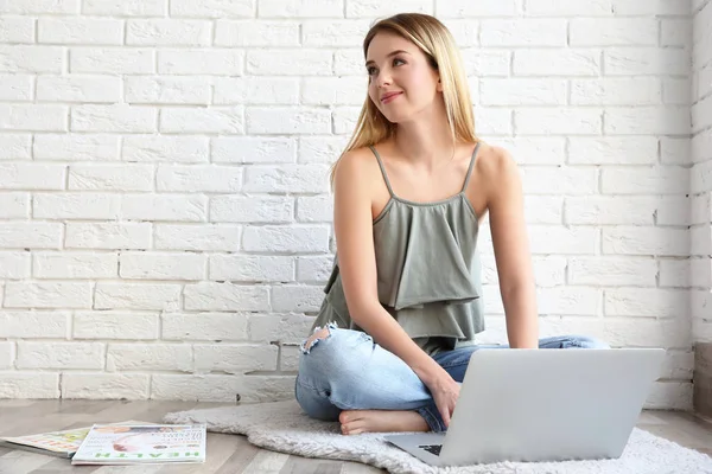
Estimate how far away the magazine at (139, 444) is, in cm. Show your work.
Edges: (79, 445), (206, 445)
Physical span: about 25.2 cm
Span in pixels = 206 - 79 = 127 px
Focal length: about 820 px
Depth = focal length * physical span / span in pixels = 820 * 25.2 / 127 = 162.7 cm
